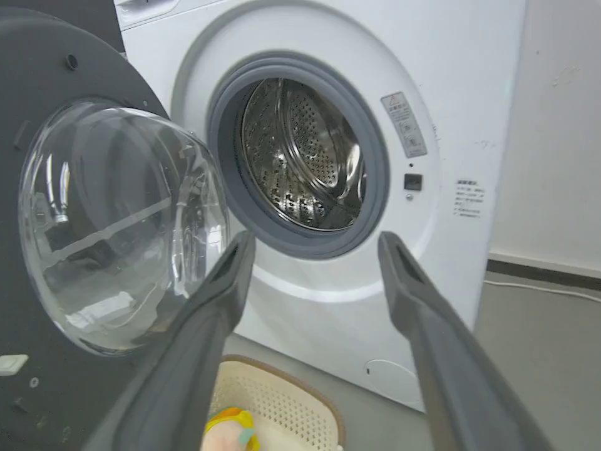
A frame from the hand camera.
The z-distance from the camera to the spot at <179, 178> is 15.0 in.
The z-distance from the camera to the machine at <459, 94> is 11.9 in.
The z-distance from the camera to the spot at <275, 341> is 28.2 in.
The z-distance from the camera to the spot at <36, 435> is 9.2 in.
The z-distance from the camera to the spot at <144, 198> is 13.4 in.
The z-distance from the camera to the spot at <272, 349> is 30.1 in.
